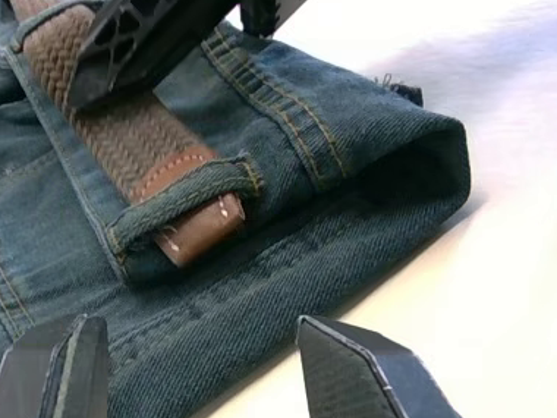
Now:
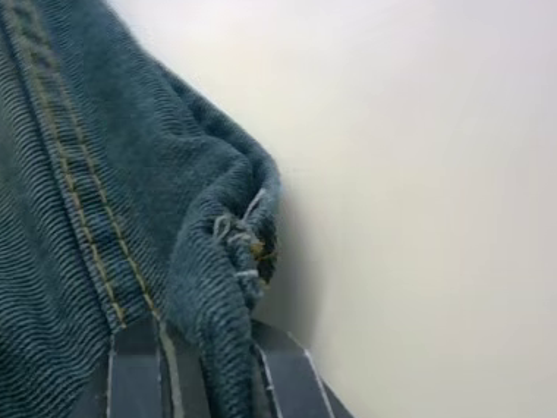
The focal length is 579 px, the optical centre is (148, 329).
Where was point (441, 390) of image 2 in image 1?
[296, 399]
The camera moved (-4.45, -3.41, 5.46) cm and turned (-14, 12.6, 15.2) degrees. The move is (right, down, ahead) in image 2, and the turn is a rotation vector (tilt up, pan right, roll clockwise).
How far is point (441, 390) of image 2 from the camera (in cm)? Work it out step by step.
Match in image 1: (296, 399)
Lens distortion: too large to triangulate
Estimated depth ≈ 9.3 cm
